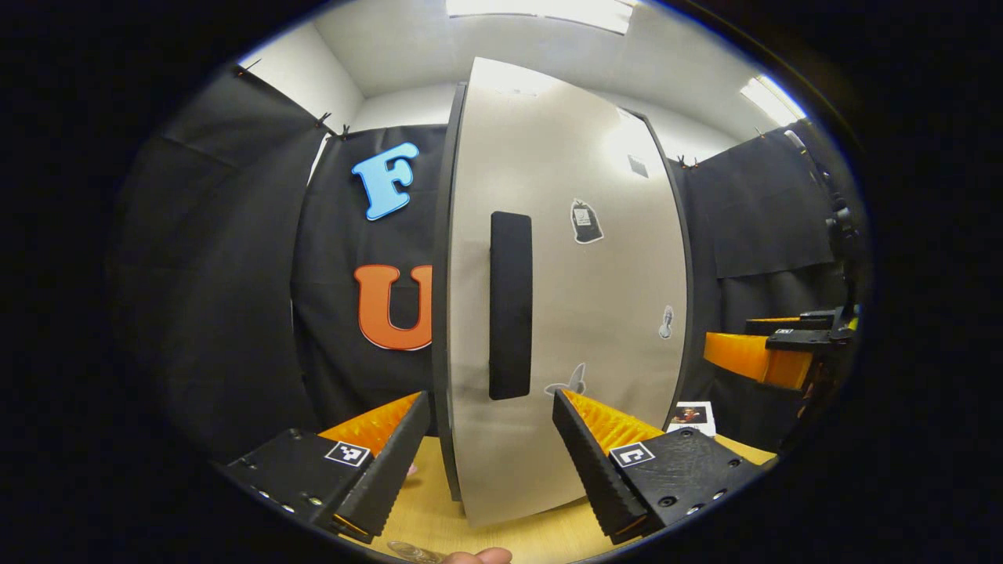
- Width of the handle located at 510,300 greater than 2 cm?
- Yes.
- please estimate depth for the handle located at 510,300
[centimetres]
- 24.6 cm.
